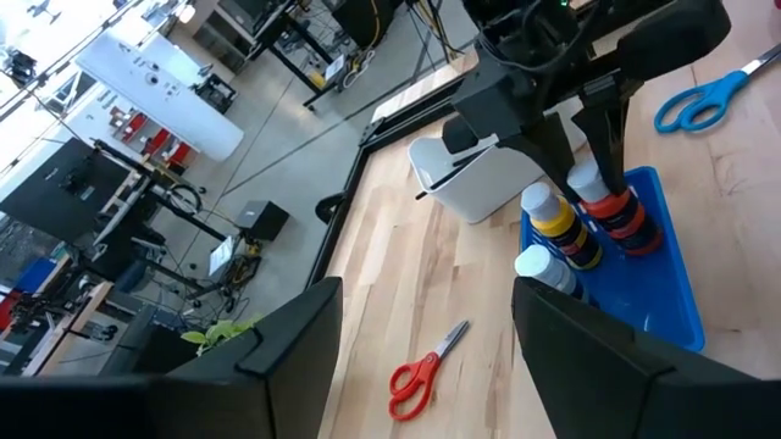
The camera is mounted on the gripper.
[request] Which one's closer to my fingers, the white cap near (583,178) or the red scissors?
[reply] The white cap.
[request] Looking at this photo, what's the depth of the blue basket near (638,285) in centimetres?
[reply] 32.0 cm.
[request] Is the gripper currently to the right of the blue basket near (638,285), so that it must move left?
[reply] No.
